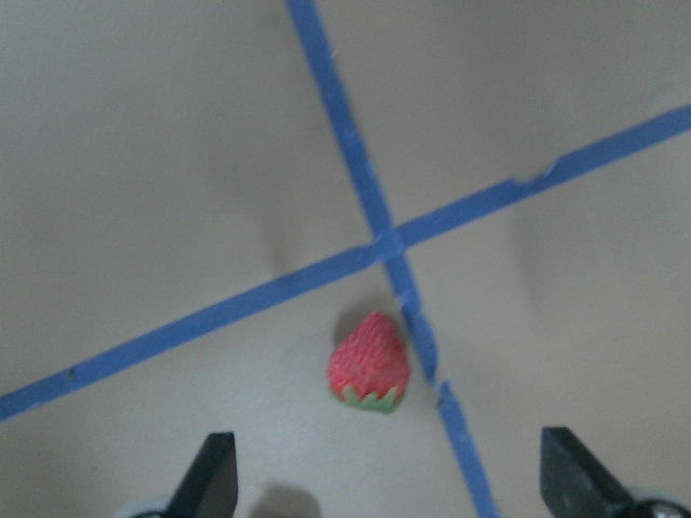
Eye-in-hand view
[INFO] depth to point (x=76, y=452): 21.2 cm
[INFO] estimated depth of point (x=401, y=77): 18.5 cm
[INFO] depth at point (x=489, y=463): 22.2 cm
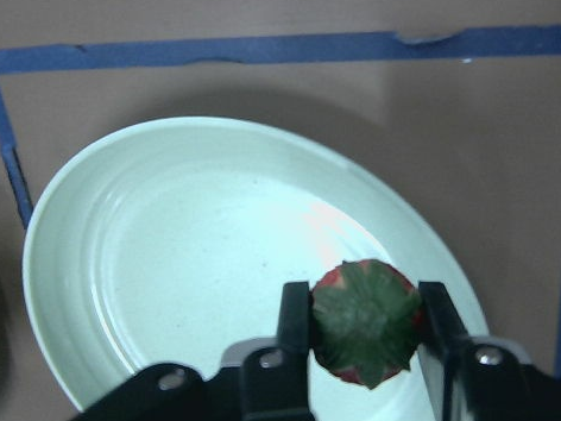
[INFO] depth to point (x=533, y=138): 18.2 cm
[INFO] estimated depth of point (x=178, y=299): 25.5 cm
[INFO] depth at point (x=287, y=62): 19.8 cm
